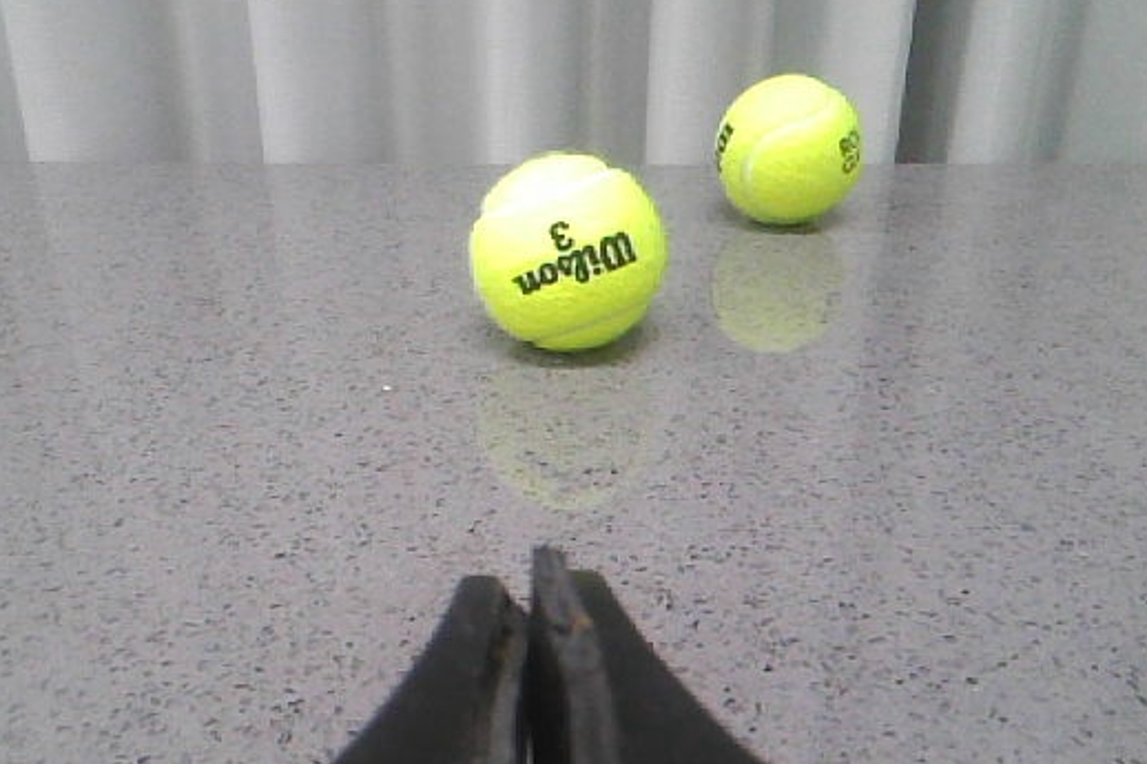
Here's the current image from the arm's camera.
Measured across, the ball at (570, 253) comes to 6 cm.
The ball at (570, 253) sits 35 cm from the camera.
